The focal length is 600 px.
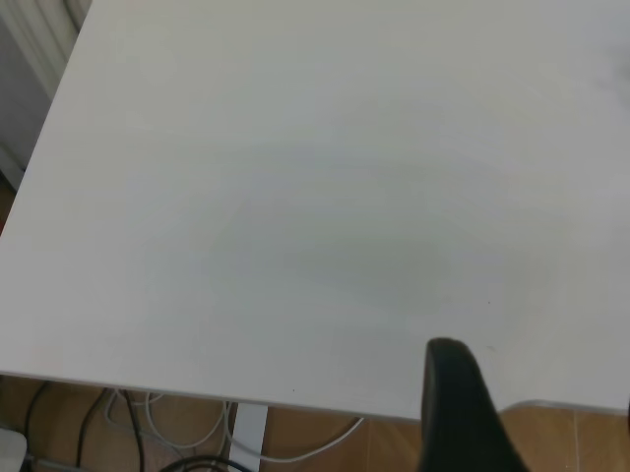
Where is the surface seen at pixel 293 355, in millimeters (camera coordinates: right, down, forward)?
(-22, 89, 476)

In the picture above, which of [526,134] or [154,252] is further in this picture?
[526,134]

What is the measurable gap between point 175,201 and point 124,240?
5.6cm

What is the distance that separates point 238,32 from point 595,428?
0.99 meters

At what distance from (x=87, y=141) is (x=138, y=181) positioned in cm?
7.0

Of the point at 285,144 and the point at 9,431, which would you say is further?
the point at 9,431

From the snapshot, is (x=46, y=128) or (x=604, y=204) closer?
(x=604, y=204)

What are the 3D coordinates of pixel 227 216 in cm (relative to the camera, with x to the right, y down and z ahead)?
(-8.3, -2.3, 53.3)

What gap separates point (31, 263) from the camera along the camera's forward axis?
0.52m

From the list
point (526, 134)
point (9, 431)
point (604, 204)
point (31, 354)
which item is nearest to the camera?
point (31, 354)

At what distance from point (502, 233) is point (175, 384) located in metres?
0.30

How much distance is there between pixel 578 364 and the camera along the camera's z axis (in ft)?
1.53

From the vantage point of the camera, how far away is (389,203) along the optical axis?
535 mm

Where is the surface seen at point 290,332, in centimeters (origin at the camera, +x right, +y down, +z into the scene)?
(-2.5, 7.3, 48.4)

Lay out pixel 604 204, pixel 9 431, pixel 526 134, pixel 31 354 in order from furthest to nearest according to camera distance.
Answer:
1. pixel 9 431
2. pixel 526 134
3. pixel 604 204
4. pixel 31 354

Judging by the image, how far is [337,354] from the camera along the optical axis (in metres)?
0.48

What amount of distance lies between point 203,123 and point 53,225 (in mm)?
163

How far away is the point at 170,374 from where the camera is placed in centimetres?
47.3

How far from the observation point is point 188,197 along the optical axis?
543mm

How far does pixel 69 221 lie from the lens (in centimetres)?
53.4

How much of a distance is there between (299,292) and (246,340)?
5.9 cm

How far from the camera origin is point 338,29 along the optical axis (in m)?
0.63

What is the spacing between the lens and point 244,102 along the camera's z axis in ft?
1.93
